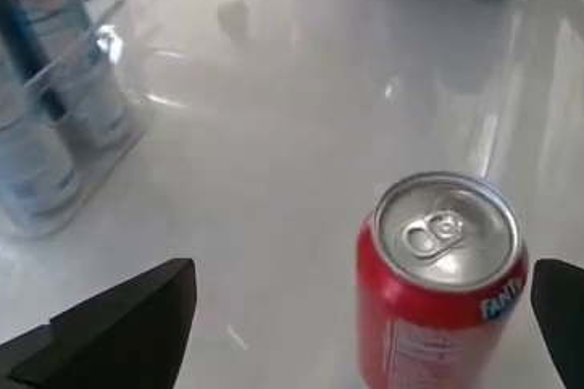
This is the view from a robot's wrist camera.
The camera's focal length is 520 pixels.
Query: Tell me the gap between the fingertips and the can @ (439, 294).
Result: 8.4 centimeters
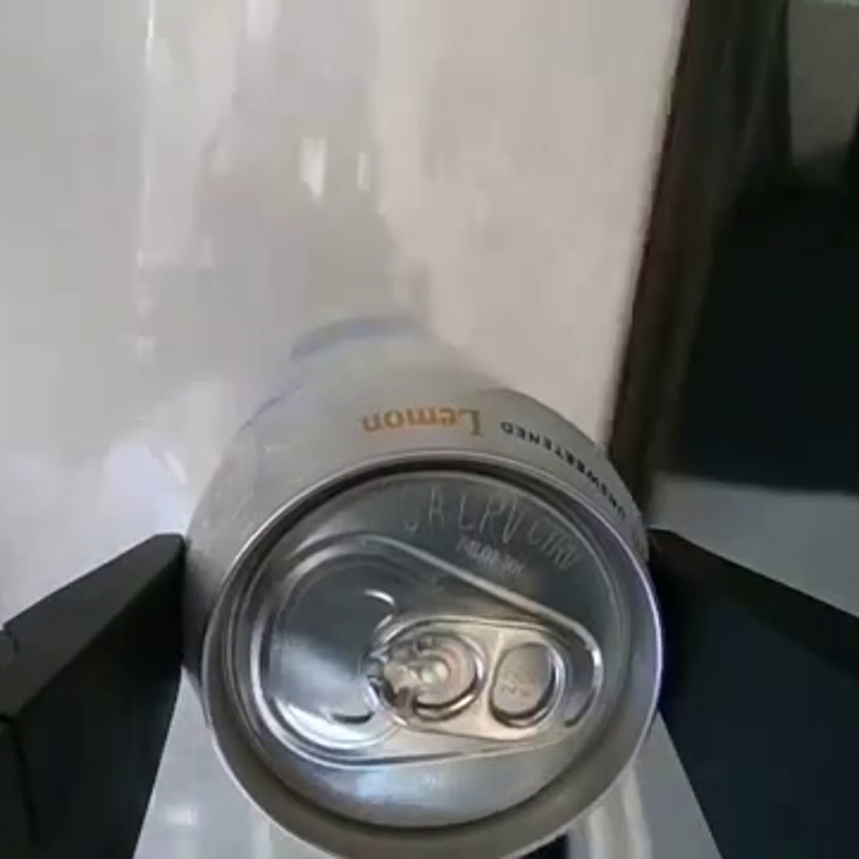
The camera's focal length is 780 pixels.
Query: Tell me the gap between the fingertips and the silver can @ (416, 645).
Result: 2.2 centimeters
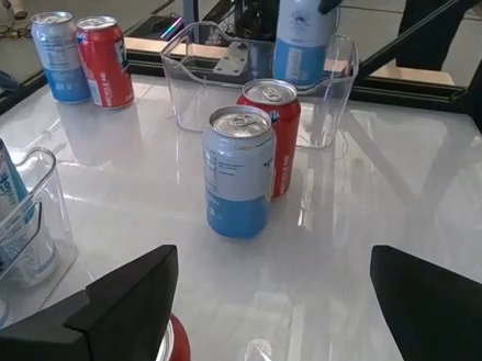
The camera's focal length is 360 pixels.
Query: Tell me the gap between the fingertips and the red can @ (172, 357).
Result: 8.5 centimeters
